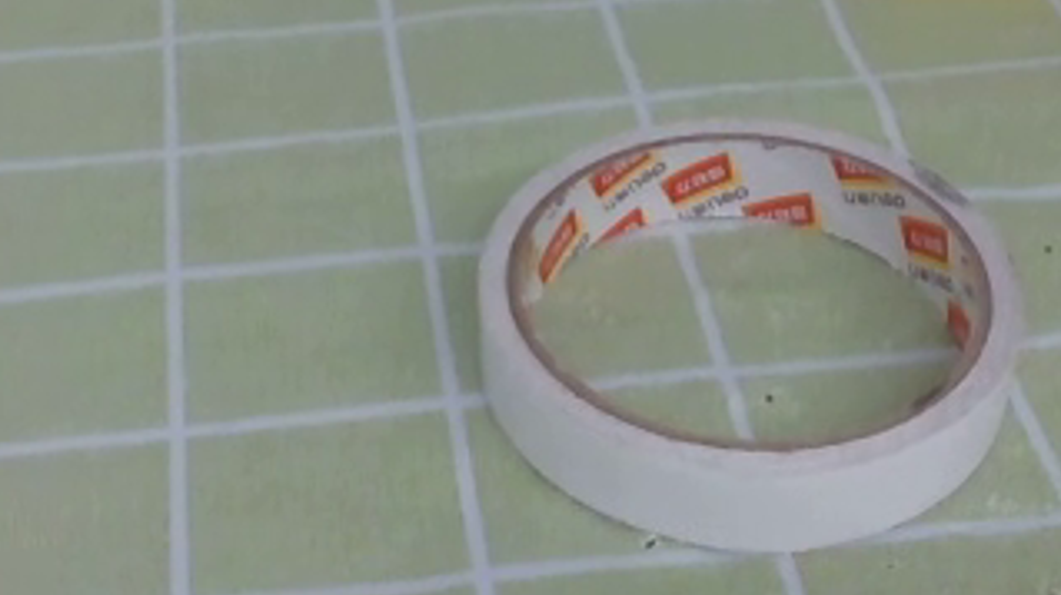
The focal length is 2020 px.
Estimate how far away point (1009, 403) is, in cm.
36.6
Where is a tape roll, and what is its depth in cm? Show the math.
Pixel: (683, 486)
Edges: (483, 337), (1019, 337)
Size in the image = 1019 - 483 = 536 px
True size ≈ 9.3 cm
Distance from the camera = focal length · true size / size in the image = 2020 · 9.3 / 536 = 35.0 cm
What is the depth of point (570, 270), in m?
0.40
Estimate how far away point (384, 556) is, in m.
0.34
